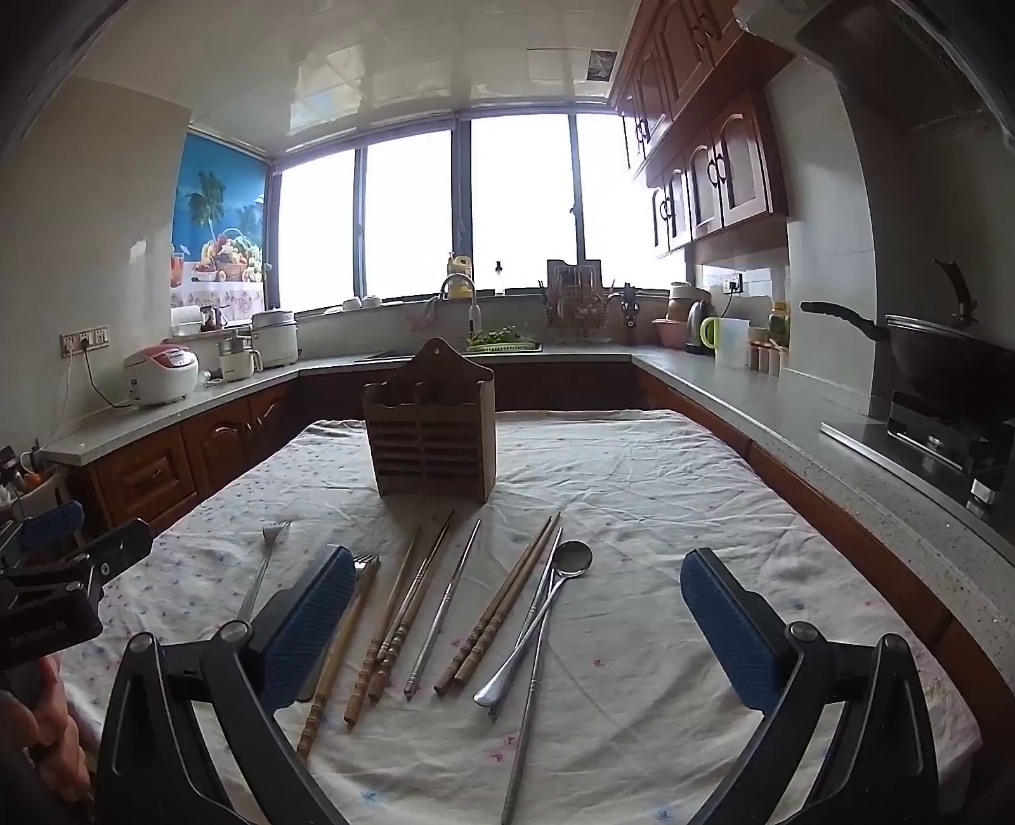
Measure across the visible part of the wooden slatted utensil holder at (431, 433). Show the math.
True span: about 19.0 cm
Edge pixels: (426, 342), (431, 494)
Span in pixels = sqrt((431 - 426)^2 + (494 - 342)^2) = 152 px
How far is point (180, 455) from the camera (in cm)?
88.1
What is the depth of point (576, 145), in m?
1.819
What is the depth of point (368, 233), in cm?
207.6
